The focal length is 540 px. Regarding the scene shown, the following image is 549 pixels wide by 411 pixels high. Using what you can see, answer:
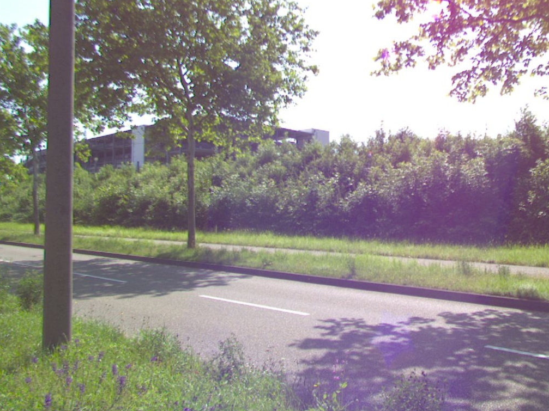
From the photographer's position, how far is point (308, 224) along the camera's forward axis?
3083 centimetres

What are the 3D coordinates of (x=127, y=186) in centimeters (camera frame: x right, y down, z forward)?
(-1341, -167, 5332)

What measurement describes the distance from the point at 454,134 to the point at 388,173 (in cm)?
548

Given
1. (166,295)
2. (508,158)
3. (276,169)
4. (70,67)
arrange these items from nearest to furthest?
(70,67) < (166,295) < (508,158) < (276,169)

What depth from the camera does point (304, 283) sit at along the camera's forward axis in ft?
41.6

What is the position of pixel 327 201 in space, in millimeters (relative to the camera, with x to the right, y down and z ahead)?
(2979, -203, 30041)

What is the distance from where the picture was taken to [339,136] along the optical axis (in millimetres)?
38003

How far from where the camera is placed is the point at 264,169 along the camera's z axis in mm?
43066

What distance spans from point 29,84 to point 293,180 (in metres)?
16.3

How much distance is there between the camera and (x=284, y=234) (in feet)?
104

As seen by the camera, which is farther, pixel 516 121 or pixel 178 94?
pixel 516 121

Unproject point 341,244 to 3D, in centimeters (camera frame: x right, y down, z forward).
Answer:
(309, 173, 2480)

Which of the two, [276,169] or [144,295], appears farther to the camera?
[276,169]

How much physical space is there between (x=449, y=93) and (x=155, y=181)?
44.6 meters

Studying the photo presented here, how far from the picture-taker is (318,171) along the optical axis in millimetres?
34849

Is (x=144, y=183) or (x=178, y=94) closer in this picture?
(x=178, y=94)

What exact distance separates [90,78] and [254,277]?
31.8 feet

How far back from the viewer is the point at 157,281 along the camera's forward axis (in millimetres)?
13642

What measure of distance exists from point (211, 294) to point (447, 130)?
21.9 metres

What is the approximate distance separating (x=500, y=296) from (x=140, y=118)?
18639mm

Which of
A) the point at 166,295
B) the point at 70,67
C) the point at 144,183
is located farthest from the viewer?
the point at 144,183

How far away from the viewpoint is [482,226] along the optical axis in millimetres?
22732

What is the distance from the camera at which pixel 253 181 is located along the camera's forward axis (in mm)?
42044
